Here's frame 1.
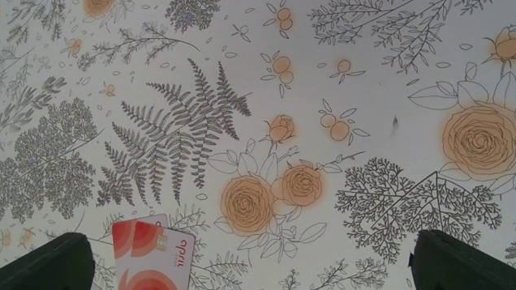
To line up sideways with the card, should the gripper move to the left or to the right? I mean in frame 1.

left

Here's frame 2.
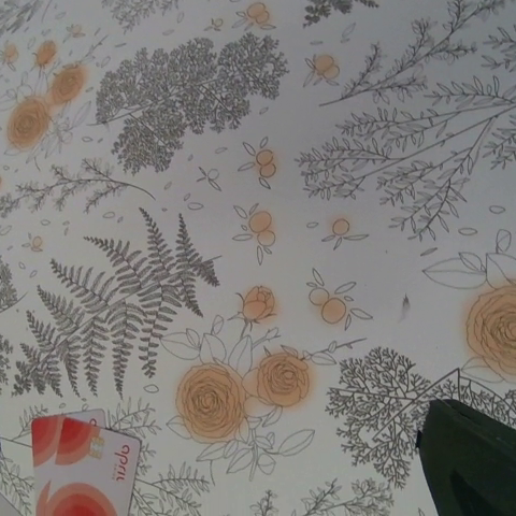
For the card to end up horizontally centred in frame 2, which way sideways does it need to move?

right

